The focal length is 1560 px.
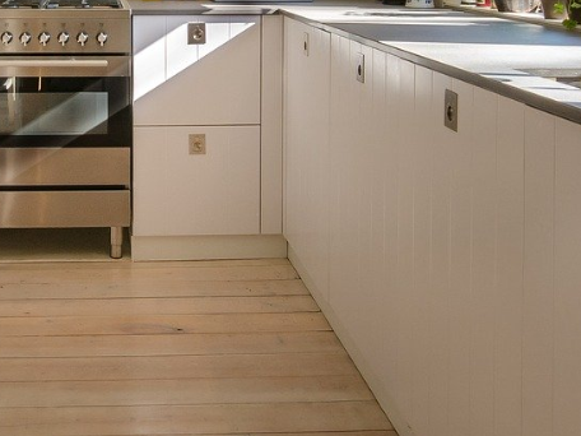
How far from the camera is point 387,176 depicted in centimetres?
294

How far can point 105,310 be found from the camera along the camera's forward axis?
4051mm

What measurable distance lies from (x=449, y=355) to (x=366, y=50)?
0.92 meters

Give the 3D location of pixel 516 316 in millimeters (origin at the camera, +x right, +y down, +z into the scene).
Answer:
(293, 129, 2088)

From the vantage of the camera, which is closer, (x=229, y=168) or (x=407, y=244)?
(x=407, y=244)

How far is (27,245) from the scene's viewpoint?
4.96 metres

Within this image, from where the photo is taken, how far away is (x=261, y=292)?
4.30m

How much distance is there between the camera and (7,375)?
11.0ft

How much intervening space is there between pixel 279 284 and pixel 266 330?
0.57 m

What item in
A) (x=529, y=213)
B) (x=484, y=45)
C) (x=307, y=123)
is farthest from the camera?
(x=307, y=123)

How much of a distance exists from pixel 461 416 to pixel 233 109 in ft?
7.94

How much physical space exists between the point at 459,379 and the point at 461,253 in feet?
0.64

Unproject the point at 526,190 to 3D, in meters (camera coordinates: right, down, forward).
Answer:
(0.30, -0.03, 2.04)

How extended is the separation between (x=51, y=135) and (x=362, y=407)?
1807 mm

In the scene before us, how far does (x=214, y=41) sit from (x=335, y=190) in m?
1.18

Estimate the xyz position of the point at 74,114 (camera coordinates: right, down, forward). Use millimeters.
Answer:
(-644, -311, 4623)

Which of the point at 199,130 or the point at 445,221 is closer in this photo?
the point at 445,221

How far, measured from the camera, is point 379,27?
11.8 feet

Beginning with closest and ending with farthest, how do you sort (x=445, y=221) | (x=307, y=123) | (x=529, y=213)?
1. (x=529, y=213)
2. (x=445, y=221)
3. (x=307, y=123)

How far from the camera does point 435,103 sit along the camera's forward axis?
2.54 meters

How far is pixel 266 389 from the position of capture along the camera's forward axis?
3.29 m

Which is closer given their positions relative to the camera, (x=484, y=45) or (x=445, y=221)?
(x=445, y=221)

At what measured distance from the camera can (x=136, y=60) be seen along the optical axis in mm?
4627
